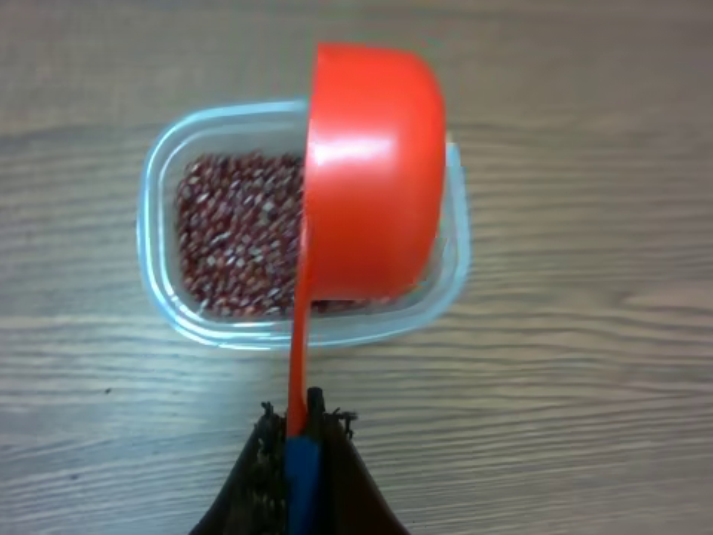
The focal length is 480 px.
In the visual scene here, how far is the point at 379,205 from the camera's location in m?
0.094

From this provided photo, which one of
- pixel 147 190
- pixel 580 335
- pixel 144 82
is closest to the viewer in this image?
pixel 147 190

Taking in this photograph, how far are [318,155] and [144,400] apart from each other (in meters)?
0.240

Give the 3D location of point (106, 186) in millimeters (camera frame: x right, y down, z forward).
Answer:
(-154, -50, 284)

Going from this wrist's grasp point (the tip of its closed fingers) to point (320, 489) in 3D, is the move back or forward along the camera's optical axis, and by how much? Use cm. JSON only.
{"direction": "back", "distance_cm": 2.3}

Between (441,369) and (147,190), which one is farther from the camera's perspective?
(441,369)

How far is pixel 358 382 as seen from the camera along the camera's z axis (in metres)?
0.302

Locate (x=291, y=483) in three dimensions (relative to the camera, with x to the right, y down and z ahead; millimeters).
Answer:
(-9, 30, 67)

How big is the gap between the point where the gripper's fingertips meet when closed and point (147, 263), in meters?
0.153

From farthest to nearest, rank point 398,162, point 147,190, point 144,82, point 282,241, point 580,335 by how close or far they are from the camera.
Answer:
1. point 580,335
2. point 144,82
3. point 282,241
4. point 147,190
5. point 398,162

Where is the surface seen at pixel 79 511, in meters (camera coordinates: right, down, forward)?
(-0.158, 0.140, 0.261)

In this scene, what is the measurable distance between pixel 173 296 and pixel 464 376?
0.190 m

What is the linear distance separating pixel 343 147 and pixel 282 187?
0.597ft

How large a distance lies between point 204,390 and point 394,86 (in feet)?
0.780

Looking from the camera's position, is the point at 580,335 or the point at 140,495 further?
the point at 580,335

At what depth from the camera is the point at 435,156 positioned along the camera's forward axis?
9.6 cm

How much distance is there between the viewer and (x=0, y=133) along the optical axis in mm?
275

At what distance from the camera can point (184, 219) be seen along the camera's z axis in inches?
9.93

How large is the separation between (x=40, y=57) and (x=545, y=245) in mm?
350

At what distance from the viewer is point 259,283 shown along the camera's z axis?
262 millimetres

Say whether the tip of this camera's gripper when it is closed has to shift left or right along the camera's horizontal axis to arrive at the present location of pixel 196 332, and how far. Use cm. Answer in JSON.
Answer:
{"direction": "left", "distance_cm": 6.4}

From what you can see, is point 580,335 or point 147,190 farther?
point 580,335

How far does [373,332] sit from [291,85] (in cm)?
17.9

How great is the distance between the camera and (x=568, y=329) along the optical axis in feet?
1.093

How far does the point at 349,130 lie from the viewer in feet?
0.299

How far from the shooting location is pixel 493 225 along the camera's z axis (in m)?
0.332

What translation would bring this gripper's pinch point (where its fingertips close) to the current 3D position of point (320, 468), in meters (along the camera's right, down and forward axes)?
(0.003, -0.004, -0.022)
